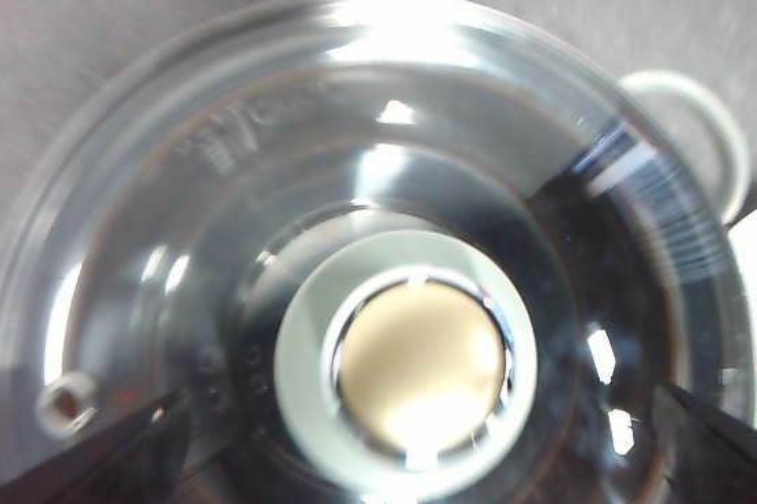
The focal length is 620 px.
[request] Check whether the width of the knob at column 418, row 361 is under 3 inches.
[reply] Yes
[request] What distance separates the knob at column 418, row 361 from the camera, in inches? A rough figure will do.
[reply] 6
